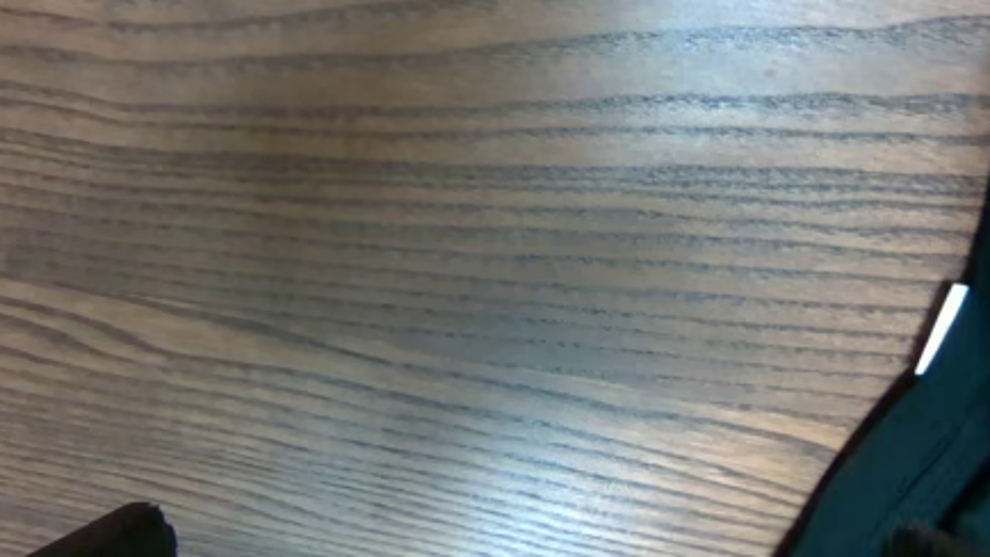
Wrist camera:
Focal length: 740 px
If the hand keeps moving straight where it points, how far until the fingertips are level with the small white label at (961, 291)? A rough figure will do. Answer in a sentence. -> Along the gripper's pointing direction, the small white label at (961, 291) lies ahead of the fingertips by 10 centimetres.
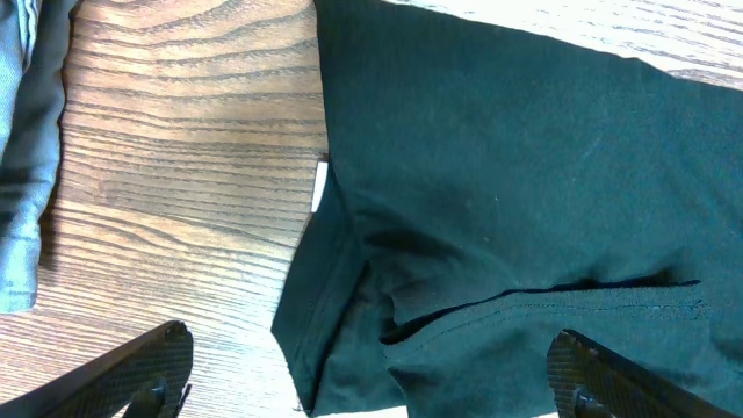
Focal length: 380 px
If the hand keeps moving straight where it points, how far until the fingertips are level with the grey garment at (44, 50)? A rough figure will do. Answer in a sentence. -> Along the gripper's pointing direction, the grey garment at (44, 50) lies ahead of the fingertips by 10 centimetres.
